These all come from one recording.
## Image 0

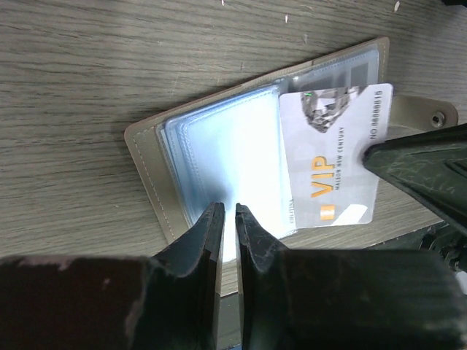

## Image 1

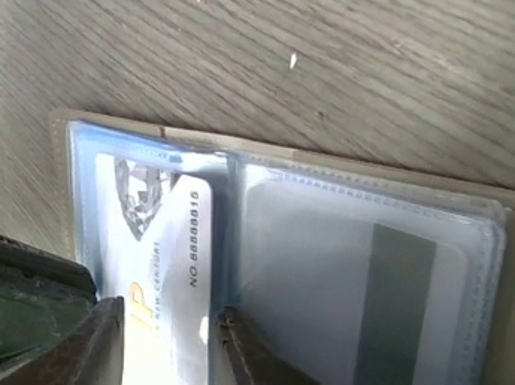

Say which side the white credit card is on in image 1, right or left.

Left.

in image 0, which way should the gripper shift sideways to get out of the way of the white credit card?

Left.

